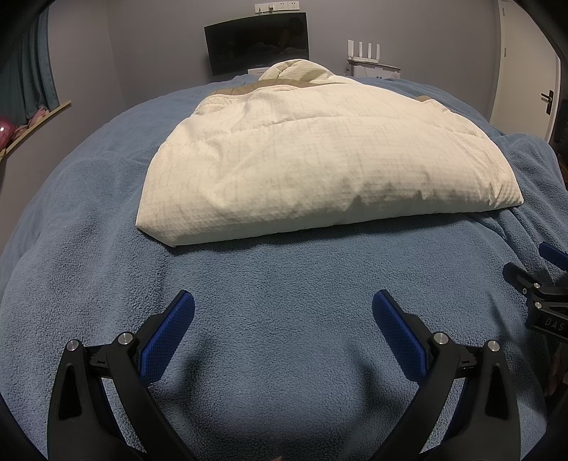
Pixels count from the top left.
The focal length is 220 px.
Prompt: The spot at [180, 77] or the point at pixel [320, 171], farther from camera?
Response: spot at [180, 77]

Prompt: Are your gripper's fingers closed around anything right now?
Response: No, they're empty.

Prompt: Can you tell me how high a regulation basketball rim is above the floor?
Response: A regulation basketball rim is 10 feet (about 3.05 metres) above the floor.

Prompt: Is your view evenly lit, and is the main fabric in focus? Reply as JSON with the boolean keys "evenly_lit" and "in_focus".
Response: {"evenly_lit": true, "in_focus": true}

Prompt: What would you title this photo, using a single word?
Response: Bedroom

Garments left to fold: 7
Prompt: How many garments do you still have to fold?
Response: I still have 7 garments to fold.

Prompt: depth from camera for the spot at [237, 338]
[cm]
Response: 15.4

